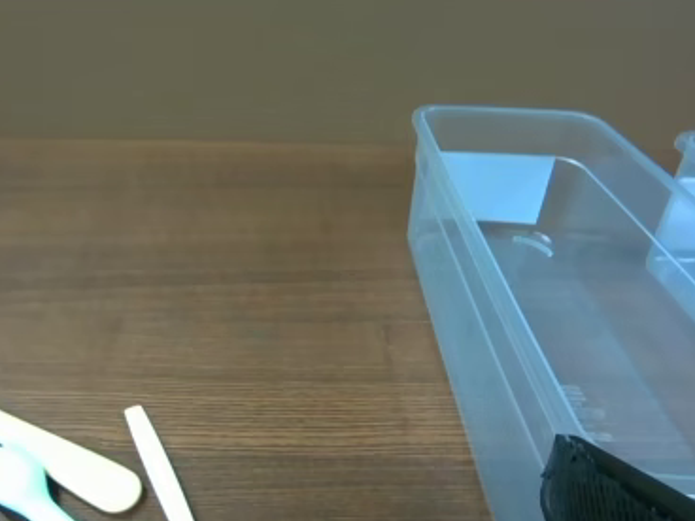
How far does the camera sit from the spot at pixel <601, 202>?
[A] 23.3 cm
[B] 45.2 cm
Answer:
B
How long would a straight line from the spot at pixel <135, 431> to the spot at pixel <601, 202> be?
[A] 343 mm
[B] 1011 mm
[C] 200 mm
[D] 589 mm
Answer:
A
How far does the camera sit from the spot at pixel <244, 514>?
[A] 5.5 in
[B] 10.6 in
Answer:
B
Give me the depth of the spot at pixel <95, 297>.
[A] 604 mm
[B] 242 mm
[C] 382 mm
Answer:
C
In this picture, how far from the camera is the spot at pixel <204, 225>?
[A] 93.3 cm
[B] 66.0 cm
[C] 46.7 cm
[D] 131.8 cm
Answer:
C
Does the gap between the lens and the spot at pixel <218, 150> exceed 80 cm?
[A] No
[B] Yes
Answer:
A
